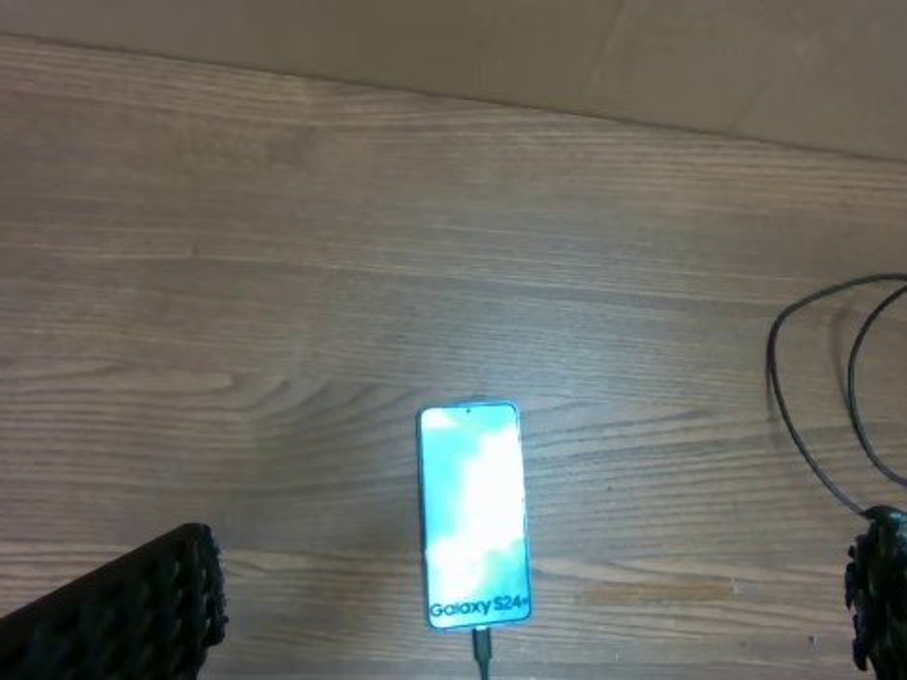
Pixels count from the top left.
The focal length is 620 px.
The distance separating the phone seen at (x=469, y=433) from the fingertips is 37.3 centimetres.
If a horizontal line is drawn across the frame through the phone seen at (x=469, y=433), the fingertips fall below it.
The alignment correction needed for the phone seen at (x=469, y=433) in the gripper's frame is 3.8 centimetres to the left and 19.4 centimetres down.
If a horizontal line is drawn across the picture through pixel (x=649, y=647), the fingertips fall above it.
